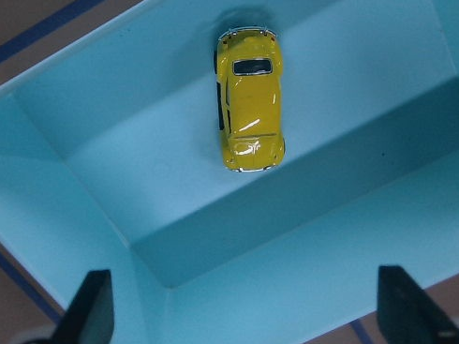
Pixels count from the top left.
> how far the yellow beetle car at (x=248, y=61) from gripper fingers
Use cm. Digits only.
16.1
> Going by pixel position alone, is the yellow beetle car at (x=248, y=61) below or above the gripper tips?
above
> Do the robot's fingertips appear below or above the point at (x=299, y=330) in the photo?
above
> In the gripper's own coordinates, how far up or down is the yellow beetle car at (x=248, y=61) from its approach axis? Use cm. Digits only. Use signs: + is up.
8.2
